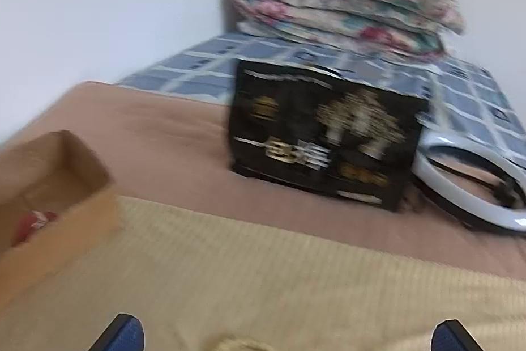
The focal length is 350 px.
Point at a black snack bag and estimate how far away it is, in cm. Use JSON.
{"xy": [314, 130], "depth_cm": 39.7}
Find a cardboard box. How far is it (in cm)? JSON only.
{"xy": [56, 173], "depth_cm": 40.0}
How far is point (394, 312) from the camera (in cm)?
30.9
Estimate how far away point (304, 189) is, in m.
0.443
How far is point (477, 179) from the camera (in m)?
0.495
